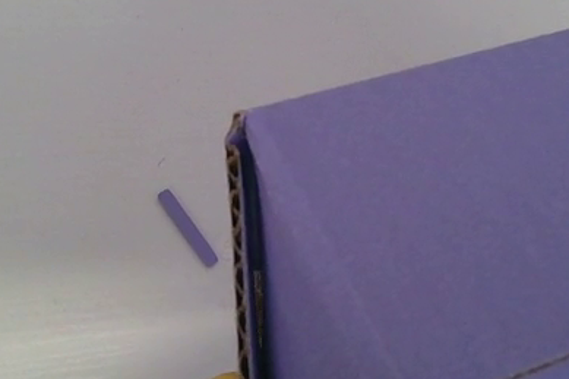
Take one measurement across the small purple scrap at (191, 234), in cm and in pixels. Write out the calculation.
Real span ≈ 3.6 cm
Edge pixels: (161, 192), (214, 265)
Apparent span = sqrt((214 - 161)^2 + (265 - 192)^2) = 90 px
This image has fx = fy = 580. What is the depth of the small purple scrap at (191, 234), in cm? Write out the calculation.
Depth = focal length * real span / apparent span = 580 * 3.6 / 90 = 23.2 cm
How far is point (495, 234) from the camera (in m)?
0.064
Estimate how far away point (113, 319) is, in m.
0.208
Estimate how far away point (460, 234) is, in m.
0.064
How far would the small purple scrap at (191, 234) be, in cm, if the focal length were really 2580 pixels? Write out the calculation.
Depth = focal length * real span / apparent span = 2580 * 3.6 / 90 = 103.2 cm
